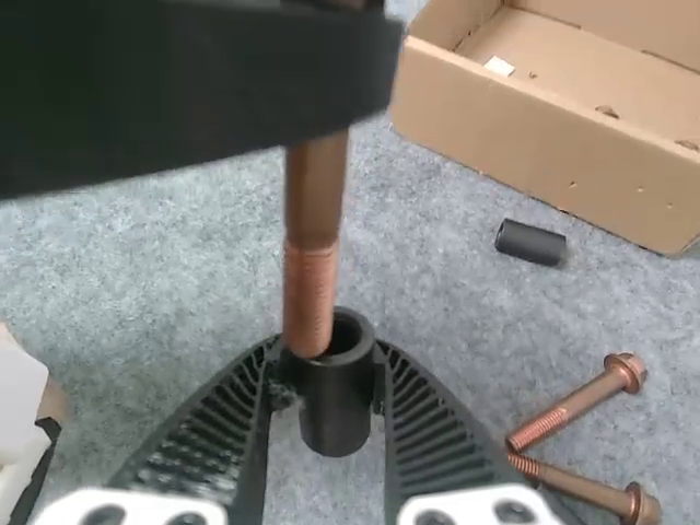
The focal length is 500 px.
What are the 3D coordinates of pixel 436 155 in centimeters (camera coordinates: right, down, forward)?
(5.8, -6.3, 31.3)

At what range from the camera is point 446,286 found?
266 mm

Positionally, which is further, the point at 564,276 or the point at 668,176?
the point at 564,276

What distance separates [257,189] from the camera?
0.295 metres

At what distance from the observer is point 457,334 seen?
253 mm

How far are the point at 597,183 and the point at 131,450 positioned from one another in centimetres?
26.5

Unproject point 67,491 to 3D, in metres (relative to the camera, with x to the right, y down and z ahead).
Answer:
(-0.118, 0.100, 0.212)

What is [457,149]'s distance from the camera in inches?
11.93

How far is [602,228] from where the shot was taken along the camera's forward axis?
0.944 ft

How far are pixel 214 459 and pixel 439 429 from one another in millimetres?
40

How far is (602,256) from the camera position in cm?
28.0

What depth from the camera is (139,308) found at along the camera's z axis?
0.834ft

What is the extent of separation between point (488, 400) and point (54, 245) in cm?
24.0

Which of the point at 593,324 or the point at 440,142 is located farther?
the point at 440,142

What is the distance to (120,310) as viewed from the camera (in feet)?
0.831

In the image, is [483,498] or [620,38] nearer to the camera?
[483,498]

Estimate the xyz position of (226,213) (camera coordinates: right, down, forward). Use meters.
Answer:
(-0.068, -0.024, 0.286)

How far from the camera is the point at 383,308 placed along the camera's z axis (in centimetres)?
25.8

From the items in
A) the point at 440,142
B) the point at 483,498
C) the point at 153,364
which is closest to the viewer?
the point at 483,498

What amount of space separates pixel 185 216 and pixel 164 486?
0.223 metres

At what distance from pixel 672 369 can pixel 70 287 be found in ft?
1.007

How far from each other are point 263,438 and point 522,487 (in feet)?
0.159

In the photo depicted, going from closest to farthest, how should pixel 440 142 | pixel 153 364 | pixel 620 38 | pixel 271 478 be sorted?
pixel 271 478
pixel 153 364
pixel 440 142
pixel 620 38
